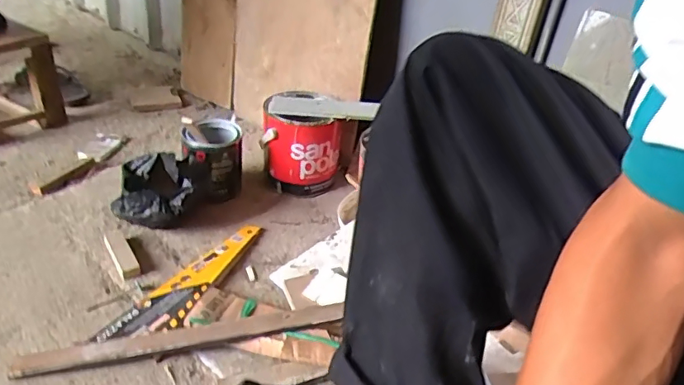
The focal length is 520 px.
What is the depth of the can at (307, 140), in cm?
104.5
